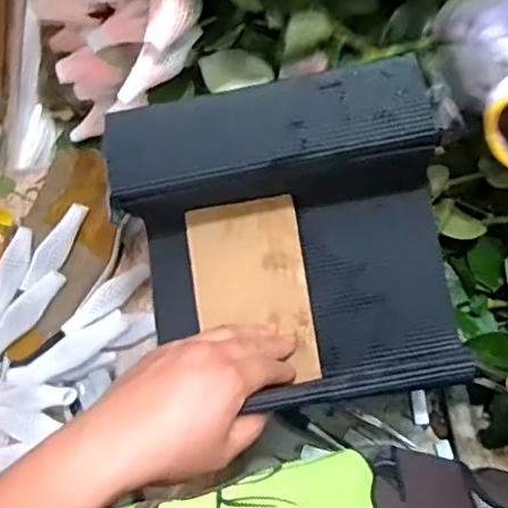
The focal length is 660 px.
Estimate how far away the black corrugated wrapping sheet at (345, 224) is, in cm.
44.8
